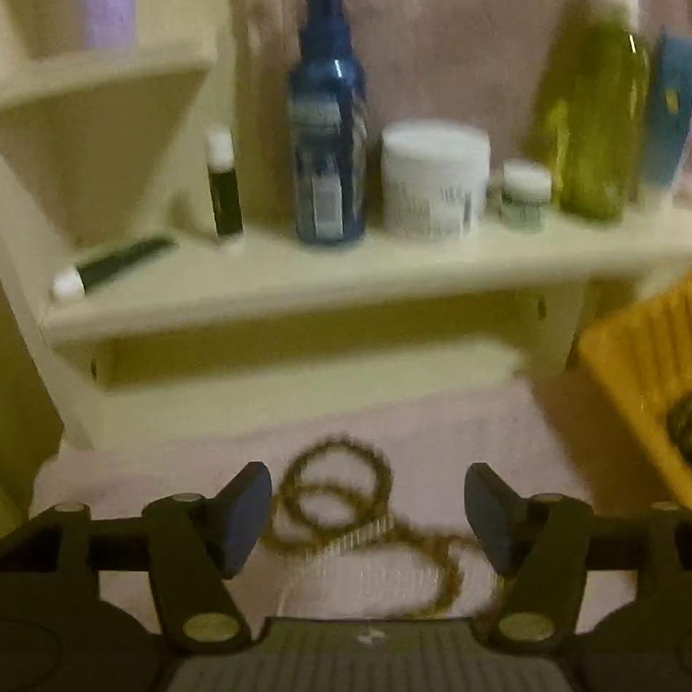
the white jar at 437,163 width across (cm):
5.8
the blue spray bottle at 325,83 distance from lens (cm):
24.5
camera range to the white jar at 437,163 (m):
0.275
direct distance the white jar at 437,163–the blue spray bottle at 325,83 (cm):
7.3
